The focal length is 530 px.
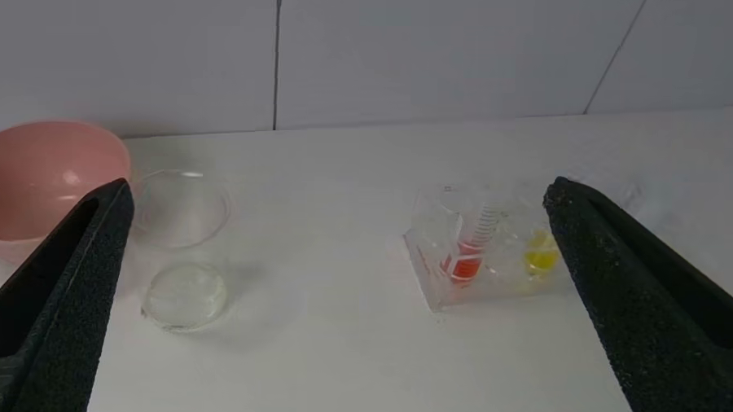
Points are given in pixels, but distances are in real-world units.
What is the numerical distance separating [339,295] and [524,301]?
0.544 feet

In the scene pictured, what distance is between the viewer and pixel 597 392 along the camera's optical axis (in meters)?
0.436

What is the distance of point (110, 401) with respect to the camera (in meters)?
0.366

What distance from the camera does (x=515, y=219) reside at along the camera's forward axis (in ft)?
1.795

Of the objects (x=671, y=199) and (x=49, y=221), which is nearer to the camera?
(x=49, y=221)

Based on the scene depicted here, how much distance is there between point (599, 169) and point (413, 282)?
0.285 meters

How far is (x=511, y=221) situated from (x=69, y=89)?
463 mm

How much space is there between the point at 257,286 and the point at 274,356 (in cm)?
7.0

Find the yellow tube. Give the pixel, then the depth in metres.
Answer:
(542, 254), 0.496 metres

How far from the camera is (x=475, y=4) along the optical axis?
552 millimetres

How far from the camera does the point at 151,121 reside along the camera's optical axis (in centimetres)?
55.0

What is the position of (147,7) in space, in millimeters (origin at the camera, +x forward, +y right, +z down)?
(463, -201, -183)

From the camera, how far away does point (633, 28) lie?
24.64 inches

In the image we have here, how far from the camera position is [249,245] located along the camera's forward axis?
0.487m

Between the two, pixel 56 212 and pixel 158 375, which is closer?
pixel 158 375

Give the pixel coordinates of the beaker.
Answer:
[183,247]

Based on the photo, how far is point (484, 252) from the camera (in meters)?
0.492

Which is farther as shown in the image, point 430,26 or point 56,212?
point 430,26

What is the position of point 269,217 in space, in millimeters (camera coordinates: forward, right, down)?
(514, -97, 12)
